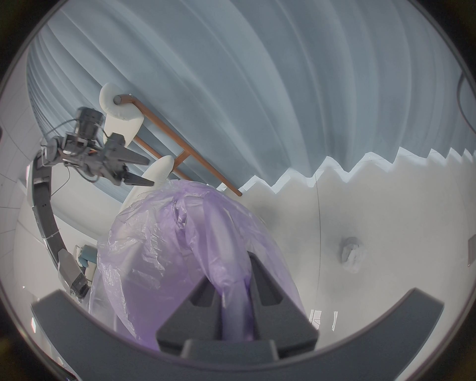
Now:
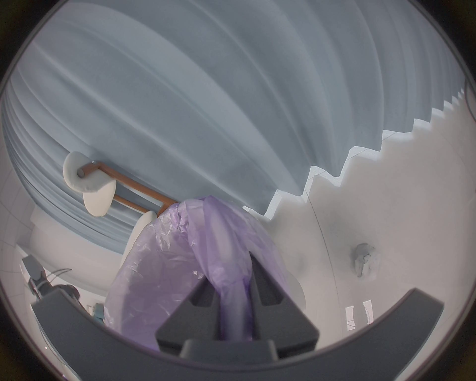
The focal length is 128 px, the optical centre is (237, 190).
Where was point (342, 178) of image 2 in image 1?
[351, 176]
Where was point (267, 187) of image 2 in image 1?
[281, 161]
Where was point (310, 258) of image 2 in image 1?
[303, 237]
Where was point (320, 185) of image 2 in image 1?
[330, 176]
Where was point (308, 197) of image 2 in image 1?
[316, 183]
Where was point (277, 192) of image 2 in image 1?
[289, 169]
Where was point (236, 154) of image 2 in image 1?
[264, 122]
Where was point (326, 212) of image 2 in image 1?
[329, 201]
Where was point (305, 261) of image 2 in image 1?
[297, 238]
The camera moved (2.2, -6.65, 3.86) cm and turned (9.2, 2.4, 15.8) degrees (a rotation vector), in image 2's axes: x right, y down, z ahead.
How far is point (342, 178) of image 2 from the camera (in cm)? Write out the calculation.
In image 1: (351, 176)
Lens distortion: too large to triangulate
Estimated depth ≈ 41.2 cm
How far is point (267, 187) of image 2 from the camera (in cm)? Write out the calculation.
In image 1: (281, 161)
Lens distortion: small
Without the rotation = (281, 161) rotated by (-9.2, -2.4, -15.8) degrees = (268, 172)
Parallax in y = 172 - 187 = -15 px
Pixels from centre = 172 - 190 = -18 px
Depth = (focal length × move down - pixels from centre × move ahead) / parallax = (128 × (-6.65) - (-18) × 3.86) / (-15) = (-851.2 - (-69.48)) / (-15) = -781.72 / (-15) = 52.1 cm
